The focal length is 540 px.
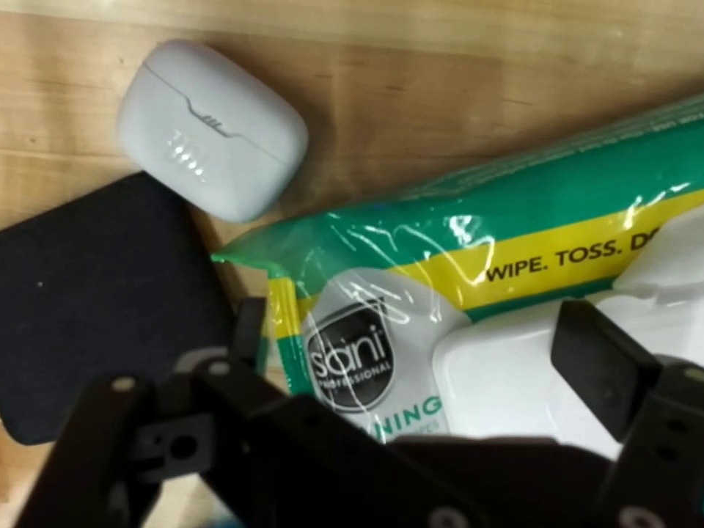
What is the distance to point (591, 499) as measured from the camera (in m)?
0.086

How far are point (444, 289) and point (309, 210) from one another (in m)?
0.074

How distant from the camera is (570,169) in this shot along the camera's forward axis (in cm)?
15.6

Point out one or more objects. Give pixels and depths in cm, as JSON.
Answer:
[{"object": "white lid", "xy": [499, 367], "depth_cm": 15.9}, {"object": "black emblem", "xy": [352, 356], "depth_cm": 16.1}, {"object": "small case", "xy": [212, 133], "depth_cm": 17.4}]

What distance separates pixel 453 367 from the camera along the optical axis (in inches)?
6.30

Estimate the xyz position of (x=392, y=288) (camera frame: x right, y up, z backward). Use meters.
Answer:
(0.012, -0.007, -0.157)

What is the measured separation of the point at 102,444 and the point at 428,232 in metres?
0.101

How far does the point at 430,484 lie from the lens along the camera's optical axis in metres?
0.076

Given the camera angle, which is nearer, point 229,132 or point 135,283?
point 229,132

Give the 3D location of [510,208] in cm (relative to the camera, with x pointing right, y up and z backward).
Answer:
(4.4, 1.6, -15.4)

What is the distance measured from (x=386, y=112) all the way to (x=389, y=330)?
0.085 meters

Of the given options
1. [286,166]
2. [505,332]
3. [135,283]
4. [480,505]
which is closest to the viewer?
[480,505]

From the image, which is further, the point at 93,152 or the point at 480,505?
the point at 93,152

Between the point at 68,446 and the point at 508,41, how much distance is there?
179 mm

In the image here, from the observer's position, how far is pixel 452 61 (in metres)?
0.192

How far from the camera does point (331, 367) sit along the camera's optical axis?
0.536 feet

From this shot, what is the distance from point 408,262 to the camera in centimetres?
15.7

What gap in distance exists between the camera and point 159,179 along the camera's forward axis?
0.599 ft
